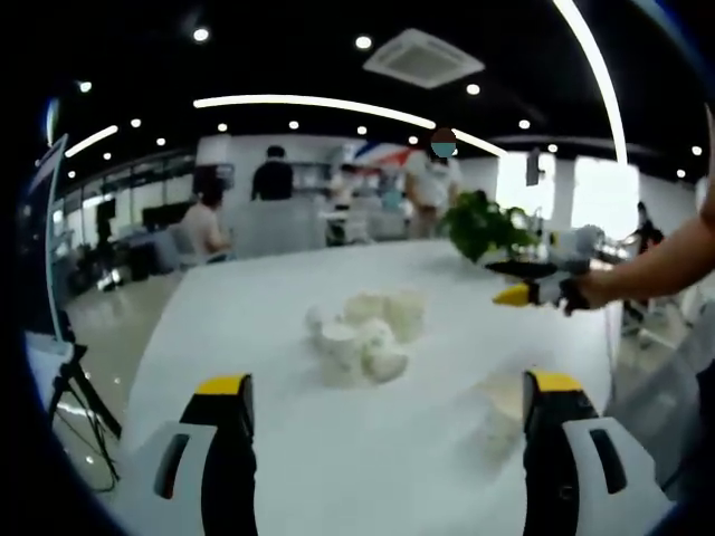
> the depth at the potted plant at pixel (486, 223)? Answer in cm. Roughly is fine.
Close to 73 centimetres.
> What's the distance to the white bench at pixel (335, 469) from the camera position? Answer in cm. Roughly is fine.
Maybe 19 centimetres.
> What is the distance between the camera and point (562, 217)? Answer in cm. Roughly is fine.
The depth is 411 centimetres.
